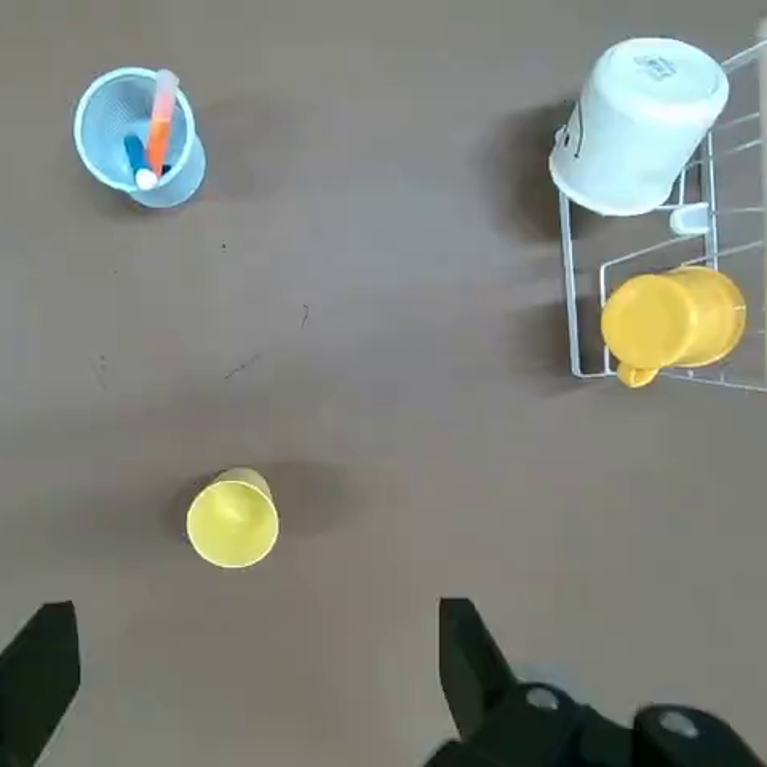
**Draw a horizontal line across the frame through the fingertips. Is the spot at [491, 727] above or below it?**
below

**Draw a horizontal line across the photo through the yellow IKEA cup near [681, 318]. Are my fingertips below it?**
yes

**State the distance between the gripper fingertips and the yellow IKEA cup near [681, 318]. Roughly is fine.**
38 cm

